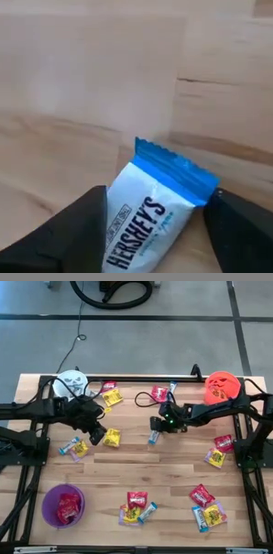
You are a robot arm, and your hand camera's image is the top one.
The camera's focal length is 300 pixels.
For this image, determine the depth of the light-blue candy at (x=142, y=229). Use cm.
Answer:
9.8 centimeters.
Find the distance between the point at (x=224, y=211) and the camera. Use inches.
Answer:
3.5 inches.
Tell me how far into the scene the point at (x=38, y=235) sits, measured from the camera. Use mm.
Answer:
66 millimeters.
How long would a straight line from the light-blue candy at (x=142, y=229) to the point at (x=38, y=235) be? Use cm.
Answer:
4.1 centimeters.
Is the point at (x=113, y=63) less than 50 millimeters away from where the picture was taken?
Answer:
No.
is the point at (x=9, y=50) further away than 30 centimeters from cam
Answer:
No.
